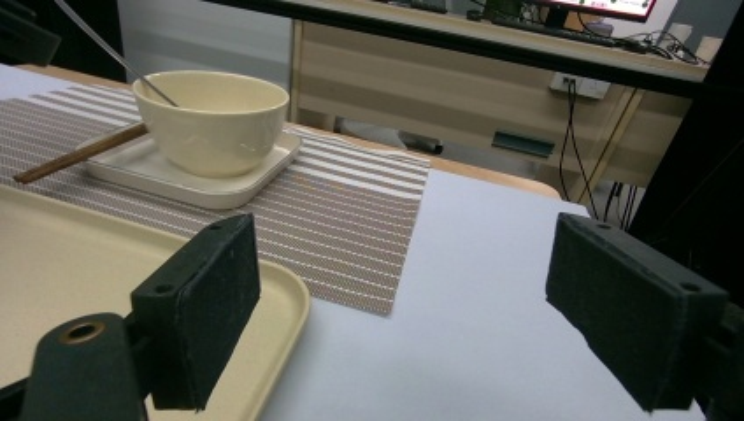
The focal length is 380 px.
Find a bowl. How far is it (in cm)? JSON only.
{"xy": [214, 134], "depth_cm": 27.9}
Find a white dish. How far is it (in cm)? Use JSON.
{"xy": [225, 193], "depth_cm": 27.8}
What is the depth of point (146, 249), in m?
0.231
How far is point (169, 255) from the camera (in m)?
0.229
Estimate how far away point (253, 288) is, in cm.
9.7
